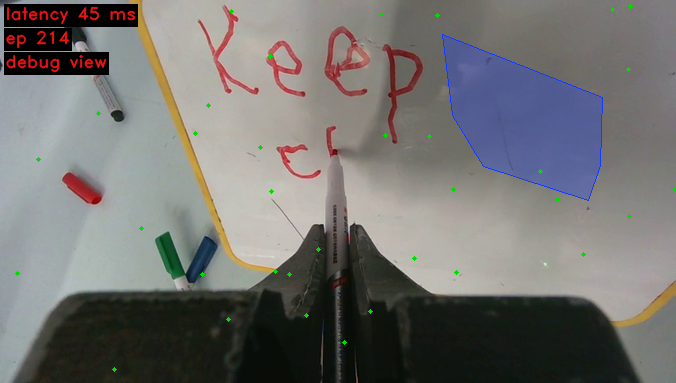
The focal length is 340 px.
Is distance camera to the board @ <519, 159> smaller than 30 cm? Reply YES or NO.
YES

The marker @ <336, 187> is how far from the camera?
Approximately 15.4 cm

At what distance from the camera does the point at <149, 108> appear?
Approximately 34.3 cm

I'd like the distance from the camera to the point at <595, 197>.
Approximately 17.1 cm

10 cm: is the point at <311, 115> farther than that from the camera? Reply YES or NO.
YES

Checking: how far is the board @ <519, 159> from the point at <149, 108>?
Approximately 33.8 cm

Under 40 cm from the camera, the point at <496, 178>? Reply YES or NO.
YES

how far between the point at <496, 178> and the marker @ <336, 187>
Approximately 8.6 cm

